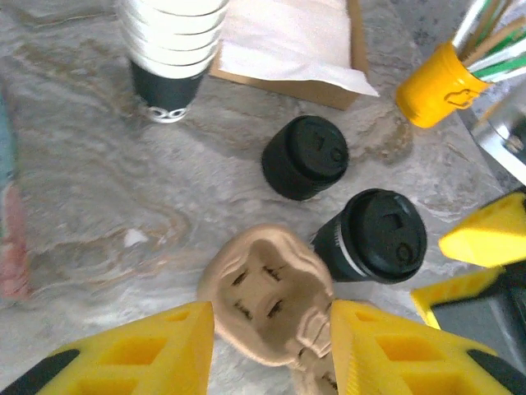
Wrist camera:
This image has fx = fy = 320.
- is the black lid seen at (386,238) to the right of the robot's gripper?
= yes
- From the viewpoint of the camera, is the black lid to the right or left of the brown pulp cup carrier?
= right
- Looking at this image, if the gripper moves 400 millimeters forward, will the fingertips travel beyond the brown pulp cup carrier?
= yes
- If the gripper travels 300 millimeters the way it's pointing, do its fingertips stop short of the point level with the black lid?
= no
